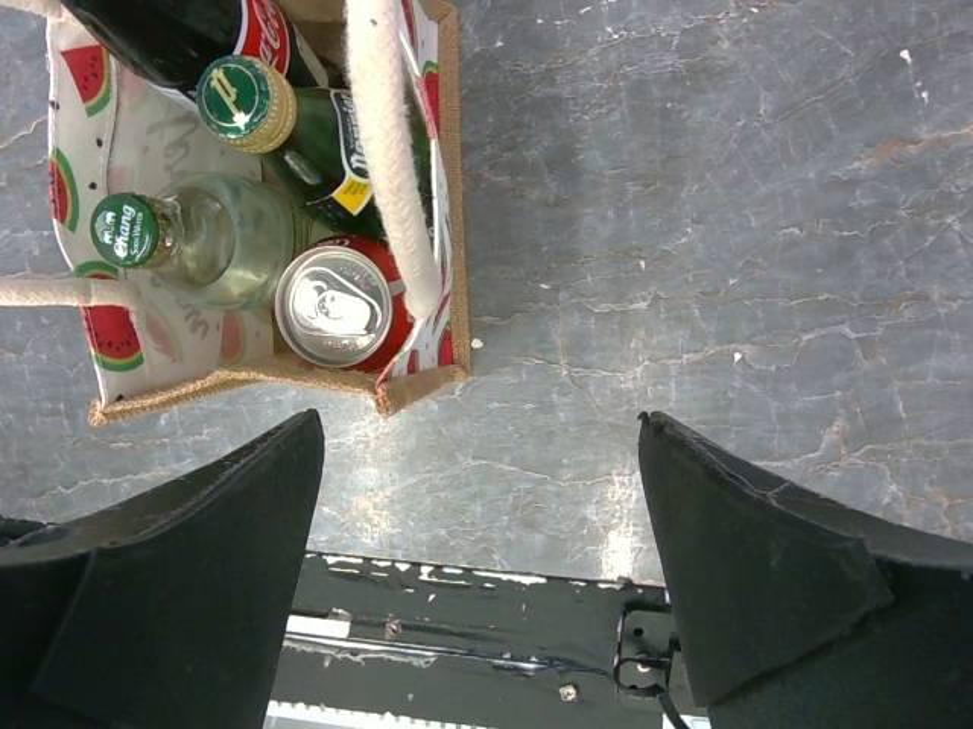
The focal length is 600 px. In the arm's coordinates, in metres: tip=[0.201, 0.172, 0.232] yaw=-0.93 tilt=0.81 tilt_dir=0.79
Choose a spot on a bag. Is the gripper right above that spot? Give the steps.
Bag: pixel (163, 353)
Where the gripper would land: (534, 359)
Error right in the image: about -0.168 m
Error up in the image: about 0.011 m
Image right, in the arm's axes = (cos(yaw), sin(yaw)) = (cos(-0.93), sin(-0.93)) = (0.598, -0.802)
Image up, in the arm's axes = (-sin(yaw), cos(yaw)) = (0.802, 0.598)
Move = error right * image right + error up * image up = -0.168 * (0.598, -0.802) + 0.011 * (0.802, 0.598) = (-0.092, 0.141) m
Target = tip + move = (0.201, 0.172) + (-0.092, 0.141) = (0.109, 0.313) m
Distance to move = sqrt((-0.092)^2 + 0.141^2) = 0.168 m
Lined up (within 0.02 m)? 0.168 >= 0.02, so no
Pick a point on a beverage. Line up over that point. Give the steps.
Beverage: pixel (218, 236)
Where the gripper would land: (534, 359)
Error right in the image: about -0.124 m
Error up in the image: about 0.061 m
Image right, in the arm's axes = (cos(yaw), sin(yaw)) = (cos(-0.93), sin(-0.93)) = (0.598, -0.802)
Image up, in the arm's axes = (-sin(yaw), cos(yaw)) = (0.802, 0.598)
Move = error right * image right + error up * image up = -0.124 * (0.598, -0.802) + 0.061 * (0.802, 0.598) = (-0.025, 0.136) m
Target = tip + move = (0.201, 0.172) + (-0.025, 0.136) = (0.176, 0.308) m
Distance to move = sqrt((-0.025)^2 + 0.136^2) = 0.138 m
Lined up before the move (within 0.02 m)? 0.138 >= 0.02, so no
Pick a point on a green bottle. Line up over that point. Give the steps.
Green bottle: pixel (301, 129)
Where the gripper would land: (534, 359)
Error right in the image: about -0.075 m
Error up in the image: about 0.096 m
Image right, in the arm's axes = (cos(yaw), sin(yaw)) = (cos(-0.93), sin(-0.93)) = (0.598, -0.802)
Image up, in the arm's axes = (-sin(yaw), cos(yaw)) = (0.802, 0.598)
Move = error right * image right + error up * image up = -0.075 * (0.598, -0.802) + 0.096 * (0.802, 0.598) = (0.032, 0.118) m
Target = tip + move = (0.201, 0.172) + (0.032, 0.118) = (0.233, 0.290) m
Distance to move = sqrt(0.032^2 + 0.118^2) = 0.122 m
Lined up before the move (within 0.02 m)? 0.122 >= 0.02, so no
